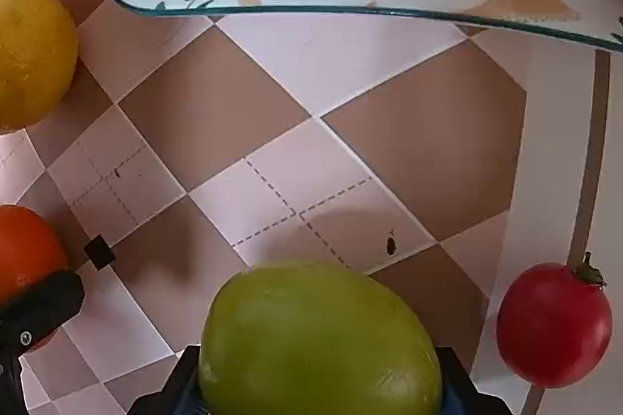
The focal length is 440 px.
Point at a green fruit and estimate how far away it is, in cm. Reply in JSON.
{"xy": [318, 370], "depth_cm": 8.7}
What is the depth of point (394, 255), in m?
0.124
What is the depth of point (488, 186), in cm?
11.3
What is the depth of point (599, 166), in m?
0.102
